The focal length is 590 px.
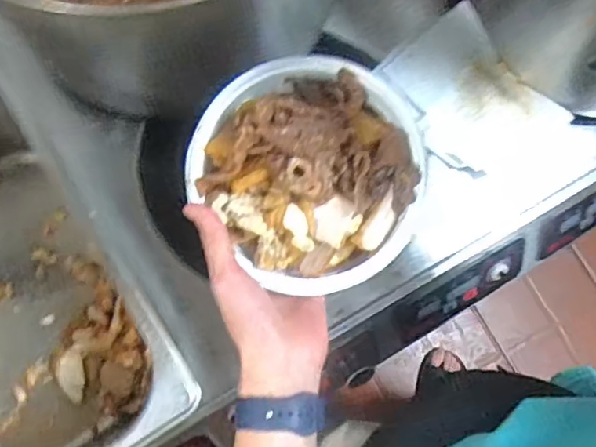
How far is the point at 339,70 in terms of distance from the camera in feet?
1.426

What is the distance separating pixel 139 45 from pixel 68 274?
220 millimetres

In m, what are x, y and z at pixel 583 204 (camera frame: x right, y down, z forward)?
(0.298, -0.020, 0.610)

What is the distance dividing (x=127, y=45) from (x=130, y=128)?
0.327ft

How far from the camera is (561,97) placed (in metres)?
0.587

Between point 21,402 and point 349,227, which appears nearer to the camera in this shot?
point 349,227

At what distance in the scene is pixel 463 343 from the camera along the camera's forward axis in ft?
4.651

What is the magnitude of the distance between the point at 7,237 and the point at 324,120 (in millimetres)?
342

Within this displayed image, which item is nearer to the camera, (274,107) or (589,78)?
(274,107)

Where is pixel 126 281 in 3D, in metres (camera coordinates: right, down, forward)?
(-0.118, 0.040, 0.416)

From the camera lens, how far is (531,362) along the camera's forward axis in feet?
4.725

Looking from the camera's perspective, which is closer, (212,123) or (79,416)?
(212,123)

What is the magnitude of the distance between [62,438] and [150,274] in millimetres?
173

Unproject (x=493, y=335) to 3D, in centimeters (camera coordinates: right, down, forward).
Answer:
(47.7, 27.2, 143.6)

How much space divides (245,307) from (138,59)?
25.7 centimetres

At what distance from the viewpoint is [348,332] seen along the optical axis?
1.907ft

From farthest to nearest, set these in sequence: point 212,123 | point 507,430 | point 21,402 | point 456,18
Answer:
point 456,18
point 21,402
point 212,123
point 507,430

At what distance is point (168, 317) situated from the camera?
633mm

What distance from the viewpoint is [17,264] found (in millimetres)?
564

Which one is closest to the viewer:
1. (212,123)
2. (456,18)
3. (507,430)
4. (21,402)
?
(507,430)

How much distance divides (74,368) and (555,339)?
123.0 centimetres

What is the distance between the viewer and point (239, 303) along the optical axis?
15.90 inches

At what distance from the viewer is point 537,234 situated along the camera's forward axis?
60.8cm
